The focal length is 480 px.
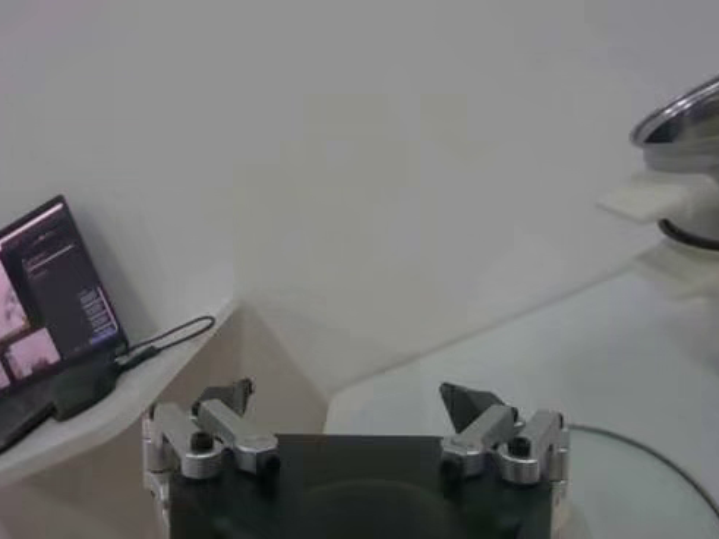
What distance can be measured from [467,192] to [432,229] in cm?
6.7

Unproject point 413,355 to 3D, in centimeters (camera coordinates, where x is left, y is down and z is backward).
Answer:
(-7.9, 12.6, -71.8)

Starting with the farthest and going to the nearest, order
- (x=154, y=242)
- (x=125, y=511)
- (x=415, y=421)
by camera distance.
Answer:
(x=125, y=511), (x=154, y=242), (x=415, y=421)

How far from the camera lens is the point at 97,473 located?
2.662ft

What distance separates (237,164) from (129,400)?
357mm

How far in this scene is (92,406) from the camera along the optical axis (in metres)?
0.475

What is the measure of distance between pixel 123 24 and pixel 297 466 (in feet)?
2.283

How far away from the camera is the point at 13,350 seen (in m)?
0.719

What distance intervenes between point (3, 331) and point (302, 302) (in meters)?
0.478

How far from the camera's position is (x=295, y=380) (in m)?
0.744

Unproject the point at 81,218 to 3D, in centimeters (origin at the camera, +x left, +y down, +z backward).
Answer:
(42.6, -7.7, -70.8)

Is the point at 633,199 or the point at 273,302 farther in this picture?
the point at 273,302

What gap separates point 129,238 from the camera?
27.92 inches

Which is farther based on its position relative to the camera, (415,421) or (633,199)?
(415,421)

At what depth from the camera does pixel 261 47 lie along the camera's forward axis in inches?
24.78

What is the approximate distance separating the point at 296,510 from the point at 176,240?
64.0 cm

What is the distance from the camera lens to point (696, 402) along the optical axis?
414 mm

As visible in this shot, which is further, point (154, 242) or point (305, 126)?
point (154, 242)

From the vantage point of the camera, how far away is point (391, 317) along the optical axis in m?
0.706

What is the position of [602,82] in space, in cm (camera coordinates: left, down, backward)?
(-29.8, -22.9, -60.9)

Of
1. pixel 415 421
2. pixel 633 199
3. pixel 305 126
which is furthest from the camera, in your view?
pixel 305 126

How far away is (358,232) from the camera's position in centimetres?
68.0

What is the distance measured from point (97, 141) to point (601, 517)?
74.1 cm
